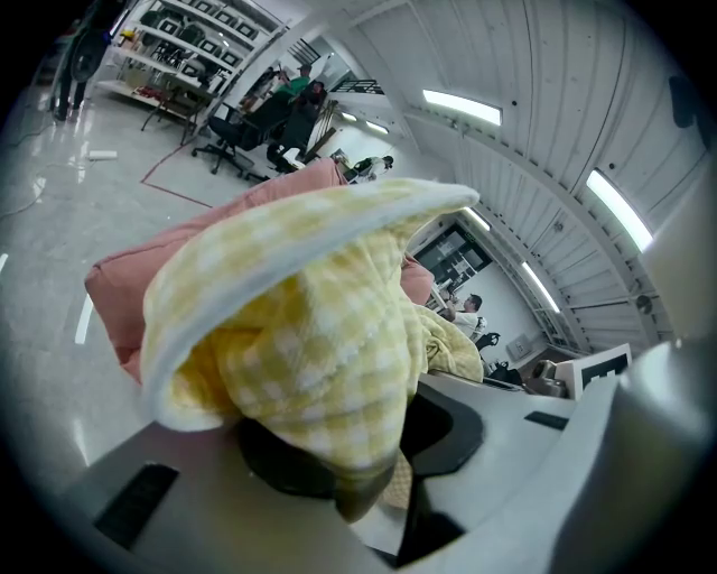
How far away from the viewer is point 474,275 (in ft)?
12.935

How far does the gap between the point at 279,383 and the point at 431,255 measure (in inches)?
186.09

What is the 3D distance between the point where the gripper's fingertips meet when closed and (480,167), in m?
3.857

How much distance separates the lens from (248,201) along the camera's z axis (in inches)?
13.95

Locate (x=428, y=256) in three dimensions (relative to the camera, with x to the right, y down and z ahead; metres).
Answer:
(1.825, -0.838, 4.306)

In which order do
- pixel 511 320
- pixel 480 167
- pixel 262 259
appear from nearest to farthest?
1. pixel 262 259
2. pixel 480 167
3. pixel 511 320

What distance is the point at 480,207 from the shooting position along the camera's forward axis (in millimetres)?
3217

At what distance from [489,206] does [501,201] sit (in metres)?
0.578

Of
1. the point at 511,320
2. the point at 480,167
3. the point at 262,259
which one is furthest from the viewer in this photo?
the point at 511,320

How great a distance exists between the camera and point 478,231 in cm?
376.0

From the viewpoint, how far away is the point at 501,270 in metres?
3.640

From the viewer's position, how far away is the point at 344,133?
159.23 inches

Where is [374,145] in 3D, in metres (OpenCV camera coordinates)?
(0.382, -3.766, 3.692)

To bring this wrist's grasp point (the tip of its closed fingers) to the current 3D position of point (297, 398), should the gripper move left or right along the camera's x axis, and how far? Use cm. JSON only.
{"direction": "left", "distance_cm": 3.1}

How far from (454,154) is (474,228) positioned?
6.436 ft

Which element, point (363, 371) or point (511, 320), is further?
point (511, 320)

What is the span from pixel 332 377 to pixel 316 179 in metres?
0.573

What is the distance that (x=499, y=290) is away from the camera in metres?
3.656

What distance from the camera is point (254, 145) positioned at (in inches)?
54.19

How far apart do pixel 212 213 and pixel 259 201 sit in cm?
12.7

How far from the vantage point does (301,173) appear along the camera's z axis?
44.4cm

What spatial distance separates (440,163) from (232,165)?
395.4 cm

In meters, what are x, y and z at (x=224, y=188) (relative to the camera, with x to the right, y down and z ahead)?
(-1.351, -0.984, 1.277)

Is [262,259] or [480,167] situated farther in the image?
[480,167]

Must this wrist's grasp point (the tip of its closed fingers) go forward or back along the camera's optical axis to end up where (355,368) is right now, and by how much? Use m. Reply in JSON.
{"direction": "back", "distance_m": 0.051}

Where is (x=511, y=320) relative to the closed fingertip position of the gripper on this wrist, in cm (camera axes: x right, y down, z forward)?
(391.8, 79.6, 338.9)

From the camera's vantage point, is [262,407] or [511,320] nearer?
[262,407]
